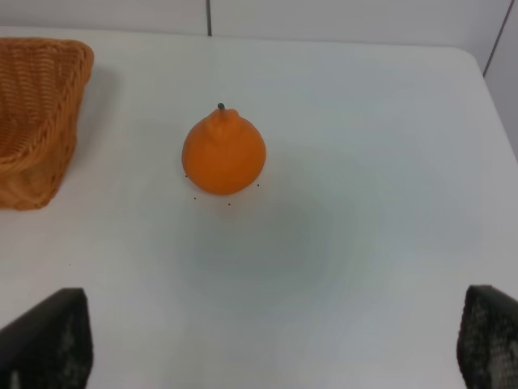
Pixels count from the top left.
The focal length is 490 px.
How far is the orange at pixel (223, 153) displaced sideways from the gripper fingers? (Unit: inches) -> Just about 1.4 inches to the left.
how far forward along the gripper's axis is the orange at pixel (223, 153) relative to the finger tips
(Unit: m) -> 0.332 metres from the fingertips.
